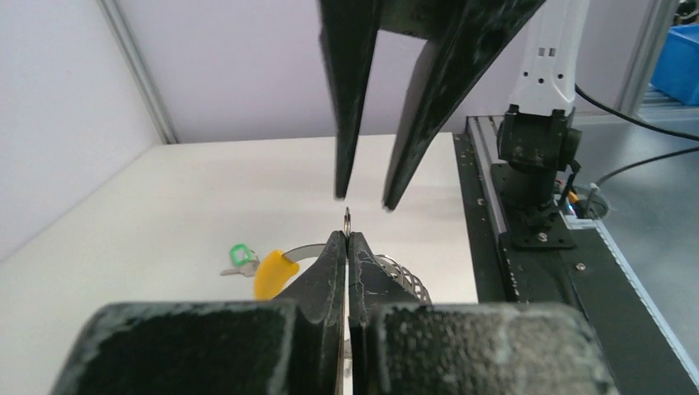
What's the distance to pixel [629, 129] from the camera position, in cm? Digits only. 64.4
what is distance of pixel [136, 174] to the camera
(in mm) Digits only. 734
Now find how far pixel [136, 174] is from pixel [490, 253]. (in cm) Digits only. 69.6
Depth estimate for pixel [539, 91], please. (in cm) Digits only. 38.7
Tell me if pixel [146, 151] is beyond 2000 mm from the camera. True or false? False.
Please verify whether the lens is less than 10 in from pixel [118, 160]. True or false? False.
